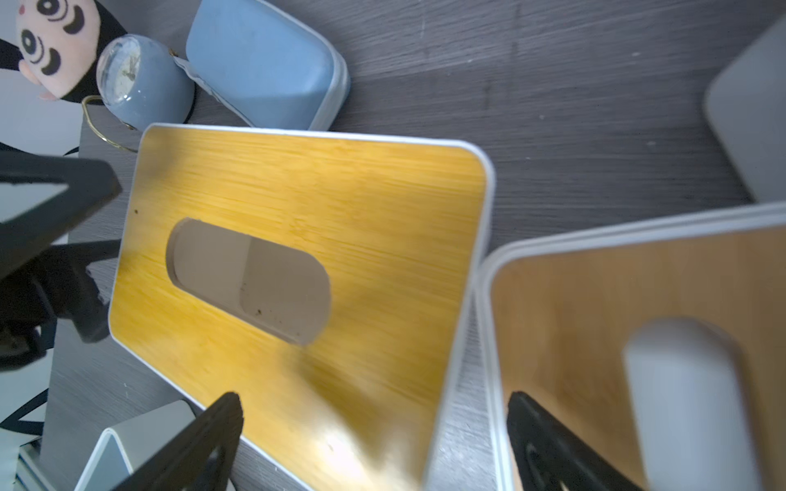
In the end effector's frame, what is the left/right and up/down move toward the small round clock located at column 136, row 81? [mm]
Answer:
Roughly 236 millimeters to the left and 104 millimeters up.
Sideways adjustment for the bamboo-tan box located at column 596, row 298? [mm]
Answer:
Just about 78 millimeters to the right.
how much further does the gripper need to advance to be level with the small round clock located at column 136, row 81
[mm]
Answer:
239 millimeters from the fingertips.
